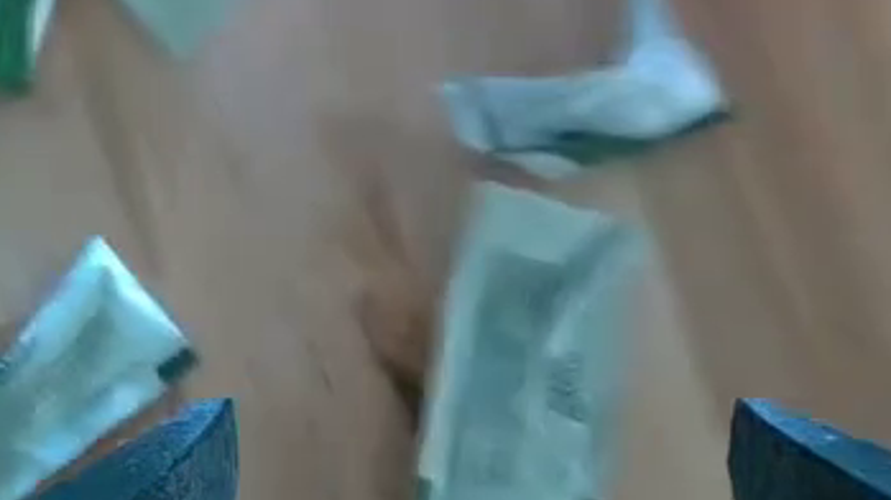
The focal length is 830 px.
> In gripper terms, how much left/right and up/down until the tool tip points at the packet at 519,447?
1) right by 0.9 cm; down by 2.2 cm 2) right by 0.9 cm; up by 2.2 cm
1
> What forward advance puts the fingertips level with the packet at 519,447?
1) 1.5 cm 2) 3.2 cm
2
